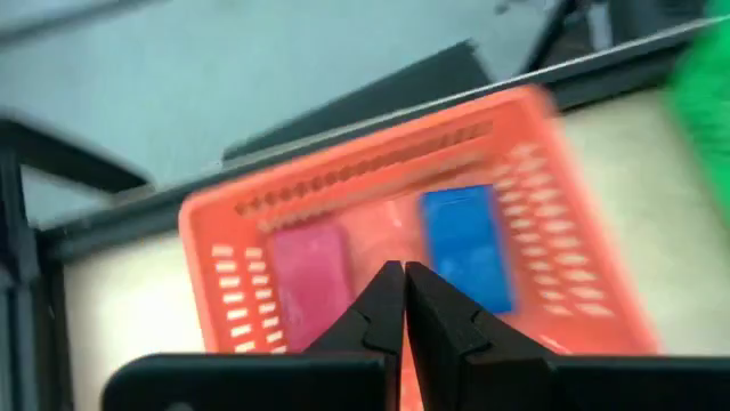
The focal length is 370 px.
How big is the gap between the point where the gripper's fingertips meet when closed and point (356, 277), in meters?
0.085

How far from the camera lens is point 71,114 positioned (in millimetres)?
1218

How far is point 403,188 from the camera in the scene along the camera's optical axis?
7.80 inches

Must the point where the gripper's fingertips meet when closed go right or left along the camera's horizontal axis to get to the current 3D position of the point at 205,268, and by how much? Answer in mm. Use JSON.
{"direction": "left", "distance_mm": 77}

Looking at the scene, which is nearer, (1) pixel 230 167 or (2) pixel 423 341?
(2) pixel 423 341

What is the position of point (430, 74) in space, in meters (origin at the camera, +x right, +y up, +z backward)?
(0.104, 0.223, -0.610)

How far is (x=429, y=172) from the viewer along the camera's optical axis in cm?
19.2

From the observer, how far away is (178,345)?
19.7cm

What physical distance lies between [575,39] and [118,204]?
2.551ft

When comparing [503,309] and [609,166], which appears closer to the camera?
[503,309]

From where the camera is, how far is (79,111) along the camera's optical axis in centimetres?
121.7

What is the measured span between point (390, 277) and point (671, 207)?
0.176 meters

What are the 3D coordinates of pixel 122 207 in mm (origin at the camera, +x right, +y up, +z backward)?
(-135, 1, -201)

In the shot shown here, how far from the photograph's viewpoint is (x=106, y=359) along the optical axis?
20.0 cm

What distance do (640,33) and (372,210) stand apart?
53.5 cm

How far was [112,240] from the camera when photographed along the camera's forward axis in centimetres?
20.2

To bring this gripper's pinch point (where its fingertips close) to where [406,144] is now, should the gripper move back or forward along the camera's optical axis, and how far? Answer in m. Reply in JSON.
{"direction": "forward", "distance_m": 0.053}

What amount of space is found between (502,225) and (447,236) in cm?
3.4

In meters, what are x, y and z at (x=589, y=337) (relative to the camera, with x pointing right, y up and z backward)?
(0.090, -0.052, -0.148)

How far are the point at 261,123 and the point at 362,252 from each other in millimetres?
1039

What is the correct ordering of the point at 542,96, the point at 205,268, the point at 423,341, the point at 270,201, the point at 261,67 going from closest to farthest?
the point at 423,341 < the point at 205,268 < the point at 270,201 < the point at 542,96 < the point at 261,67

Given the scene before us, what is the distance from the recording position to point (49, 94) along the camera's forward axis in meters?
1.243

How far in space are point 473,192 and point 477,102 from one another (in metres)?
0.045

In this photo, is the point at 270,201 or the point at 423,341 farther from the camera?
the point at 270,201

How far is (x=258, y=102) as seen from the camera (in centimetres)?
115.6

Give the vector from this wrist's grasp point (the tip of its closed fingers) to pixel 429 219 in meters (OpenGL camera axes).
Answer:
(0.020, 0.014, -0.069)

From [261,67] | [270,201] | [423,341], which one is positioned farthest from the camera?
[261,67]
